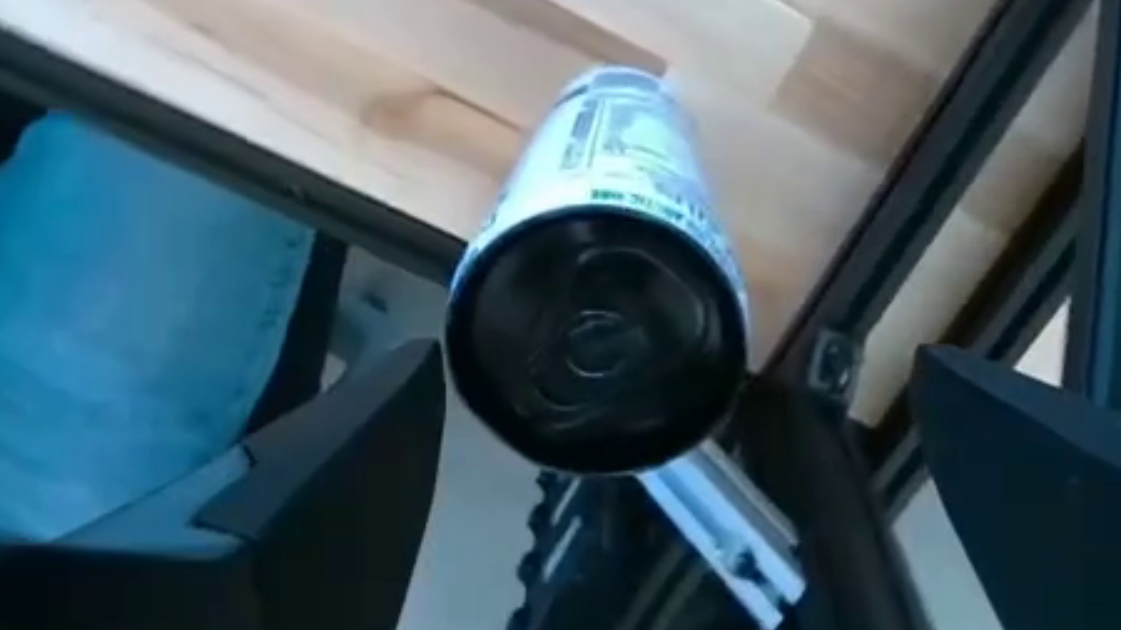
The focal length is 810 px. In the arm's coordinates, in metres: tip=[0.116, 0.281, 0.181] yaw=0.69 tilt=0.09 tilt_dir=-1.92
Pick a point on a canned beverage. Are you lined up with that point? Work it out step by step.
Canned beverage: at (596, 317)
Spot straight below the gripper: (697, 267)
Gap right in the image ~ -0.017 m
Gap up in the image ~ -0.010 m
Image right, in the arm's axes = (cos(yaw), sin(yaw)) = (cos(0.69), sin(0.69)) = (0.771, 0.637)
Image up, in the arm's axes = (-sin(yaw), cos(yaw)) = (-0.637, 0.771)
Move = gap right * image right + gap up * image up = -0.017 * (0.771, 0.637) + (-0.010) * (-0.637, 0.771) = (-0.007, -0.019) m
Target = tip + move = (0.116, 0.281) + (-0.007, -0.019) = (0.109, 0.262) m
Distance to move = sqrt((-0.007)**2 + (-0.019)**2) = 0.02025 m
Lined up (within 0.02 m)? 0.02025 >= 0.02, so no
